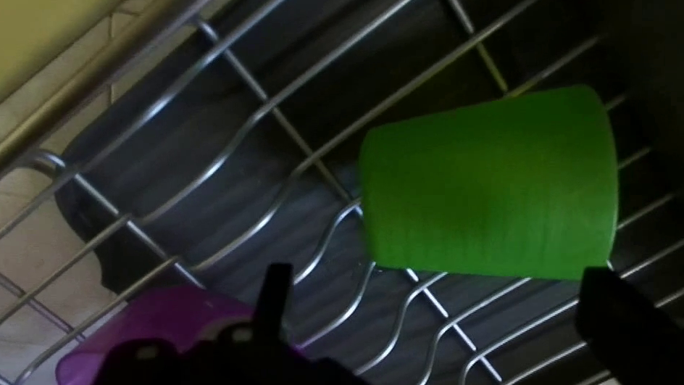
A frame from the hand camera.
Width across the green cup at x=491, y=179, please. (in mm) 85 mm.
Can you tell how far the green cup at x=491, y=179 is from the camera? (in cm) 18.2 cm.
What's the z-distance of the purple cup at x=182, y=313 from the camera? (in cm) 22.8 cm.
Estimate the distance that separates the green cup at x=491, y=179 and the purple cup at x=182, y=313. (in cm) 13.8 cm.
